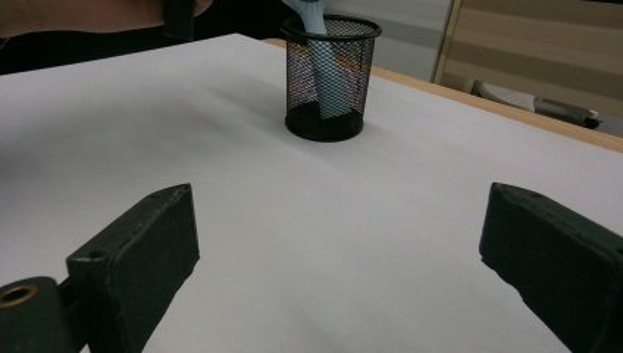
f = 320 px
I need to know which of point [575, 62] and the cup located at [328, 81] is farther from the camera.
Point [575, 62]

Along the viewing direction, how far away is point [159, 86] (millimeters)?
407 mm

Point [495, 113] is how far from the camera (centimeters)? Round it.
38 cm

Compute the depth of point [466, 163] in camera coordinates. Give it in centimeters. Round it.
29 cm

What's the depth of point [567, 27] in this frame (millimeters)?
1053 mm

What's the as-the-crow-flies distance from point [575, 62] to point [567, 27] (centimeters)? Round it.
12 cm

